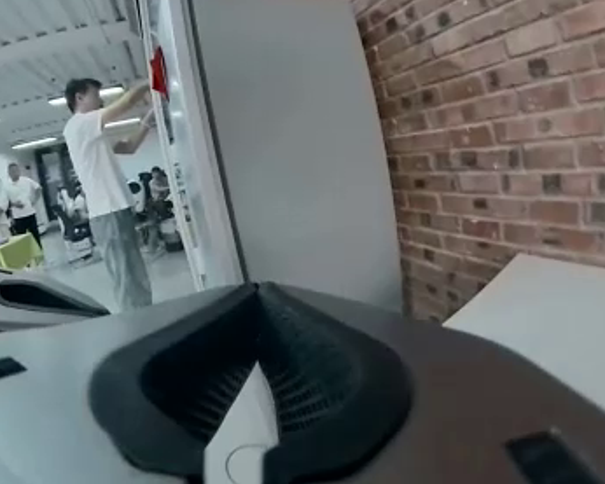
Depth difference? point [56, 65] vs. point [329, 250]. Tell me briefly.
By about 59 inches.
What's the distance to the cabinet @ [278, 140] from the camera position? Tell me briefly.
Approximately 23 inches.
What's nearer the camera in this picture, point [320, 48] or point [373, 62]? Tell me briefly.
Point [320, 48] is nearer.
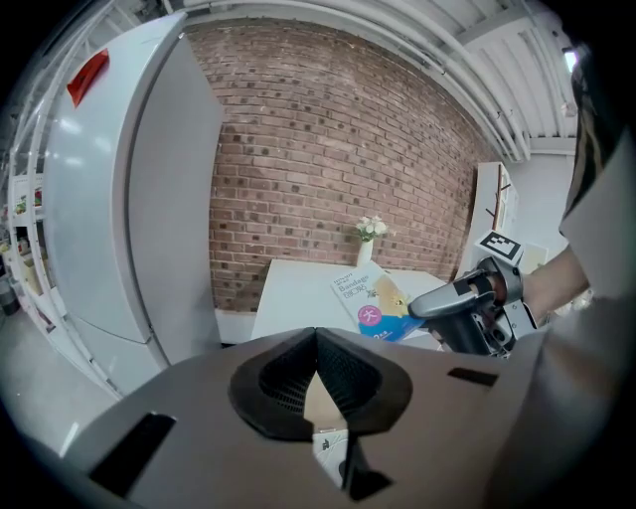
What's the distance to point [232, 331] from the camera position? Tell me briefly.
Approximately 35 inches.
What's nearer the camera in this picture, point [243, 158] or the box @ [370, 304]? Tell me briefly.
The box @ [370, 304] is nearer.
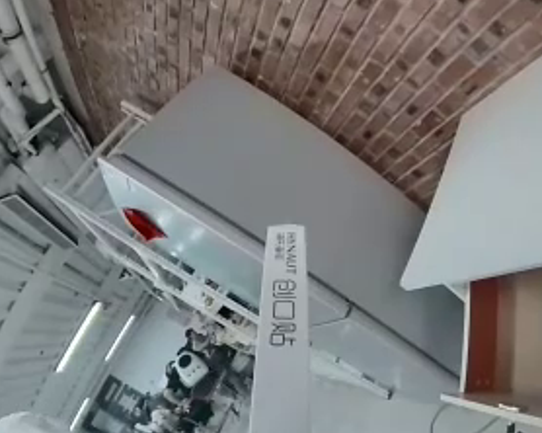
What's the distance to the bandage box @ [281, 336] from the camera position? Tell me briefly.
Approximately 4 inches.
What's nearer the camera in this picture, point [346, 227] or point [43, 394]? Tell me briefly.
Point [346, 227] is nearer.
